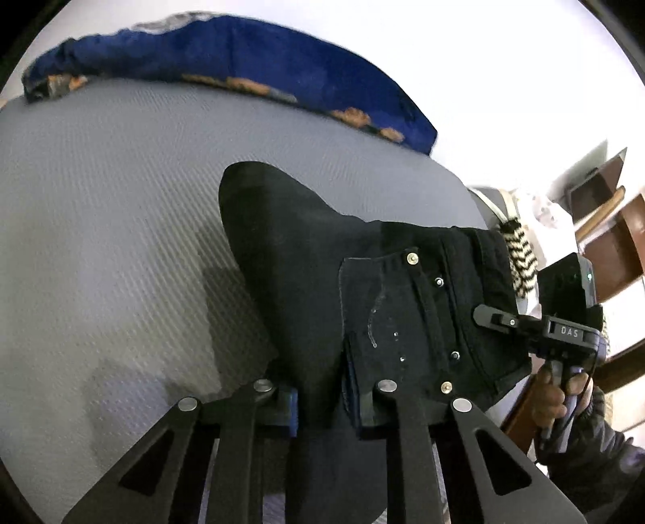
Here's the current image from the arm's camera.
(1) Does the spot at pixel <297, 290> lie farther from the camera than the spot at pixel <366, 206>? Reply YES or NO.
Solution: NO
(2) Does the spot at pixel <139, 258> lie farther from the camera than the spot at pixel <265, 84>? Reply YES or NO.
Solution: NO
(3) Does the black pants at <306, 274> lie farther from the camera than the spot at pixel <206, 140>? Reply YES or NO.
Solution: NO
(4) Does the spot at pixel <430, 180> lie farther from the camera than the spot at pixel <278, 149>? Reply YES or NO.
Solution: YES
(5) How far from the spot at pixel <206, 140> is the black pants at <306, 274>?
Solution: 7.6 inches
